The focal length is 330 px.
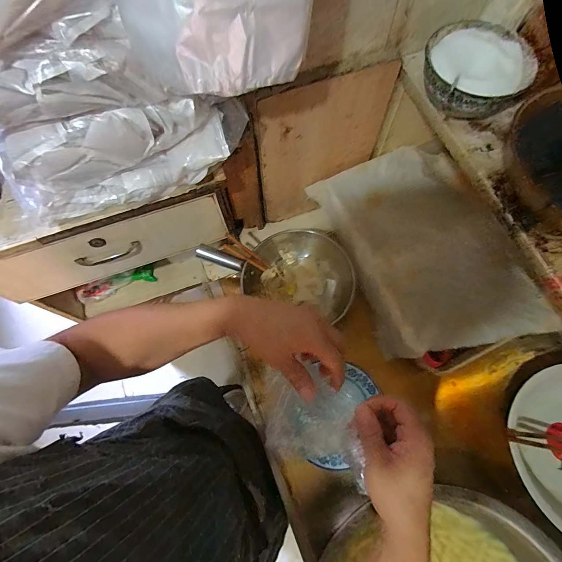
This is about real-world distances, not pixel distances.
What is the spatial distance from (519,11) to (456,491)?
0.677 metres

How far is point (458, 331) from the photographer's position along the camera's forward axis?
0.550 metres

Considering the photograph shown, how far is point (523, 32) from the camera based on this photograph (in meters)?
0.449

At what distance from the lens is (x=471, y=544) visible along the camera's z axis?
49.2cm

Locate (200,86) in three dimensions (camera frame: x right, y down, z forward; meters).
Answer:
(-0.085, -0.206, 0.346)

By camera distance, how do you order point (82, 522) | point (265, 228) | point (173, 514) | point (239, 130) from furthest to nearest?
point (265, 228) → point (239, 130) → point (173, 514) → point (82, 522)

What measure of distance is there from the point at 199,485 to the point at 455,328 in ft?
1.497

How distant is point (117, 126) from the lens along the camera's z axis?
1.445 ft

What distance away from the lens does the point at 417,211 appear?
0.647 m

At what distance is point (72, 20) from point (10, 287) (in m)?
0.496

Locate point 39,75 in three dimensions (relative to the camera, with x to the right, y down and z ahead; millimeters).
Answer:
(-272, -231, 368)

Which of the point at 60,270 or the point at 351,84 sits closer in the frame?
the point at 351,84

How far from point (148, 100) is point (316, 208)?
456 mm

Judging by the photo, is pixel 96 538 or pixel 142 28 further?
pixel 142 28

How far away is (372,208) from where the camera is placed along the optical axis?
25.66 inches

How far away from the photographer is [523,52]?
1.426 feet

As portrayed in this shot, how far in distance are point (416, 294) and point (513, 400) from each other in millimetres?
225

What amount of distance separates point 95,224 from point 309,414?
453 millimetres

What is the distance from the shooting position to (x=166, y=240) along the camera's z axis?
656 millimetres

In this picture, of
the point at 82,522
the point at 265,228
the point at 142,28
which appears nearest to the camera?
the point at 82,522

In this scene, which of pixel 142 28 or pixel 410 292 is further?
pixel 410 292

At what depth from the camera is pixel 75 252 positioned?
0.595m

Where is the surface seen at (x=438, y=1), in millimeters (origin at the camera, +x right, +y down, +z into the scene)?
(223, -395, 462)
